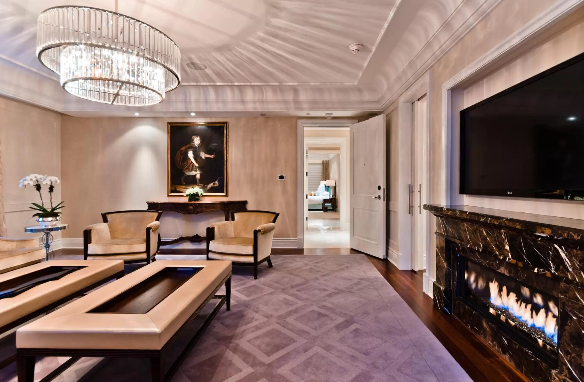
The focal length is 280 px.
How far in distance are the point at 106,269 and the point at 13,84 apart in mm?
3669

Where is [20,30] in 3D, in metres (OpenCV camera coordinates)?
(-2.96, -1.75, 3.06)

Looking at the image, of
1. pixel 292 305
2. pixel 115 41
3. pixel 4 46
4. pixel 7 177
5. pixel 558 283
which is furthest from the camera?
pixel 7 177

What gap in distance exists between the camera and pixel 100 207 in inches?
210

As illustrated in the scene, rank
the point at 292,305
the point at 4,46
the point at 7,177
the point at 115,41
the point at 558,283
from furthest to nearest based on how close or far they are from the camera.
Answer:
the point at 7,177
the point at 4,46
the point at 292,305
the point at 115,41
the point at 558,283

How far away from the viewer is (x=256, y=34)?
3.10 m

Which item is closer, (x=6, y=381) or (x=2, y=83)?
(x=6, y=381)

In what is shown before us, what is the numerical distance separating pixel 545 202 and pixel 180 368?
2529 mm

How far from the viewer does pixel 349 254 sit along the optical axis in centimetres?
477

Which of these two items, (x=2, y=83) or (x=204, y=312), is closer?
(x=204, y=312)

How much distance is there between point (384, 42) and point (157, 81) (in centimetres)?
245

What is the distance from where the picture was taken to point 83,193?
533cm

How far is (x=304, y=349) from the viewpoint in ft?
6.39

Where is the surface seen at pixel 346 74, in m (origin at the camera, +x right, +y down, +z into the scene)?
(0.81, -1.74, 4.20)

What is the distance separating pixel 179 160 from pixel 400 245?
4.14 metres

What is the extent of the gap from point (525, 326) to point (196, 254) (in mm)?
4325

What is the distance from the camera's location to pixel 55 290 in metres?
1.93

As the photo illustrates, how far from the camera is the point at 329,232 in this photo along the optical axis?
708 centimetres

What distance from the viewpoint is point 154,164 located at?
532 centimetres

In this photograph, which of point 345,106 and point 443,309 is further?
point 345,106

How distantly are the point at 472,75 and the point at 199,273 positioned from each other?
110 inches

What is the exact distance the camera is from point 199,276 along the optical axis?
2215 millimetres

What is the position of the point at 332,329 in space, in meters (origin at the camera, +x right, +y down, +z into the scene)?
(0.32, 1.11, 2.23)
